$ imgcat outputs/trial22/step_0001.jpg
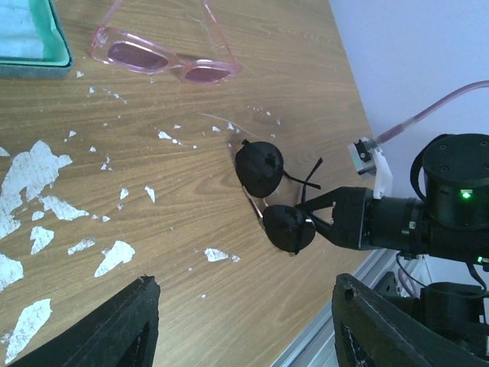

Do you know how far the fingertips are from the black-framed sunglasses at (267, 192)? 0.252 meters
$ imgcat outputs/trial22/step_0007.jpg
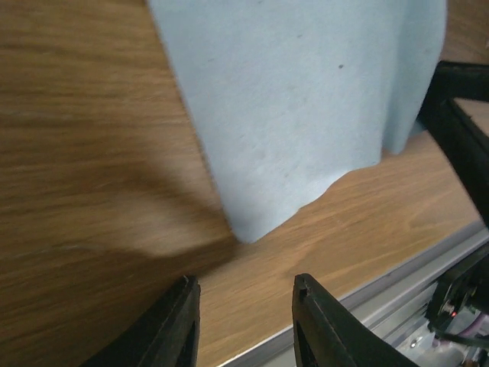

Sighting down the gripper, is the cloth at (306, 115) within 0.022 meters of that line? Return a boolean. False
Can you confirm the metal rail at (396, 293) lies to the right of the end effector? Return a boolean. True
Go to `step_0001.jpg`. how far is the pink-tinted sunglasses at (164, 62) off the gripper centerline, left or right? Left: 0.071 meters
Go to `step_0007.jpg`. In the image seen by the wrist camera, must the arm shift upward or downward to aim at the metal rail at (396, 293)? Down
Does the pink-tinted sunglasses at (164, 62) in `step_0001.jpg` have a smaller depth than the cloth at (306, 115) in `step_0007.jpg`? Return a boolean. False
